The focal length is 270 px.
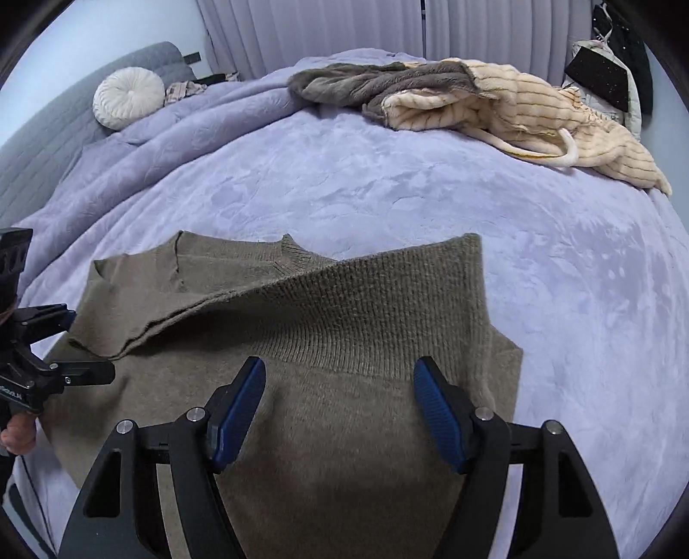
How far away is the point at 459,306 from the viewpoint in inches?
4.96

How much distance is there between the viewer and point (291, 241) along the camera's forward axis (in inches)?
8.05

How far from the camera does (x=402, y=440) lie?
0.12m

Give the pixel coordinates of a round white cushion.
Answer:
[126, 100]

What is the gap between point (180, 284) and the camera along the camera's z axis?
0.21 metres

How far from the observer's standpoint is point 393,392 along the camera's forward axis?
5.14 inches

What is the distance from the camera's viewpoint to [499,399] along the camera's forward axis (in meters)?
0.12

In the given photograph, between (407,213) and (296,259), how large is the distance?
0.10 meters

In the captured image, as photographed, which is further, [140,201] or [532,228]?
[140,201]

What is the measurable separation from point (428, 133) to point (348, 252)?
0.24 meters

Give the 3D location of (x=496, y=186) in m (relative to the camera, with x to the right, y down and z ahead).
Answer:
(0.151, -0.102, 0.204)

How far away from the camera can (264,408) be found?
5.26 inches

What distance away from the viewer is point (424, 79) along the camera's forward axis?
9.93 inches

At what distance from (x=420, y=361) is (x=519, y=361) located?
0.246ft

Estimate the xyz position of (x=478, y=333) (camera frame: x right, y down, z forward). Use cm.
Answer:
(7.3, 2.0, 12.3)

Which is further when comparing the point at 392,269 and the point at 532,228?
the point at 532,228

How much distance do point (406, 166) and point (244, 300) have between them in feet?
0.67

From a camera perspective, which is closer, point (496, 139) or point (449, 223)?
point (449, 223)
